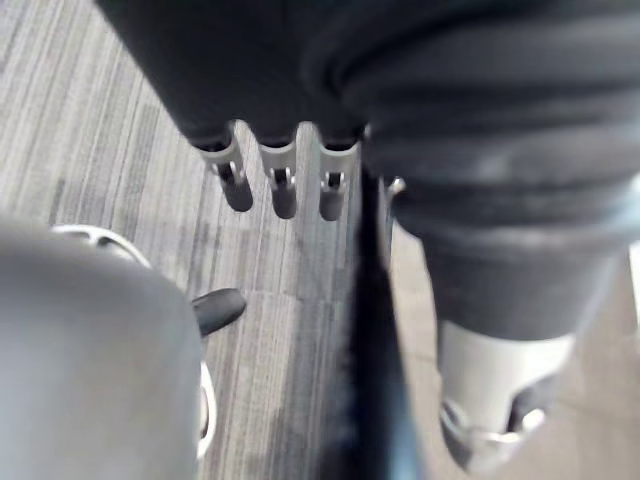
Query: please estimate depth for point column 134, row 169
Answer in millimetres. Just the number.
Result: 541
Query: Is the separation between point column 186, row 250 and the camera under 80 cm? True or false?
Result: True
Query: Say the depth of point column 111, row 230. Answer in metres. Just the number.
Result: 0.512
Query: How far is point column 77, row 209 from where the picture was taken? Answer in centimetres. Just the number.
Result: 50.1
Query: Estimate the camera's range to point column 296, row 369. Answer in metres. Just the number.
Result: 0.565
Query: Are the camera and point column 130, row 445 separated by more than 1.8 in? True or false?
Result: True
